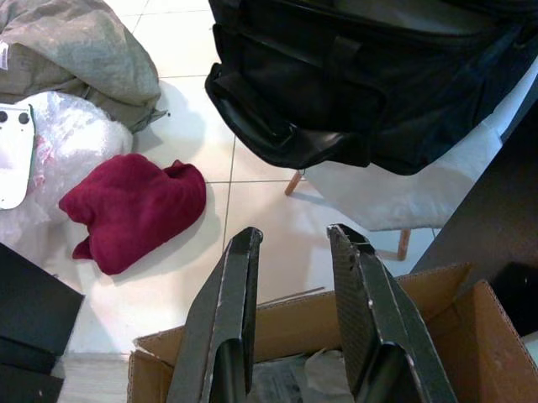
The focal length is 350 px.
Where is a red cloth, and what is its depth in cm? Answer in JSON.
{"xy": [135, 206], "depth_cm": 82.7}
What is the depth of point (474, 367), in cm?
43.3
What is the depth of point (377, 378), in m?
0.067
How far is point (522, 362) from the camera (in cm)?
35.4
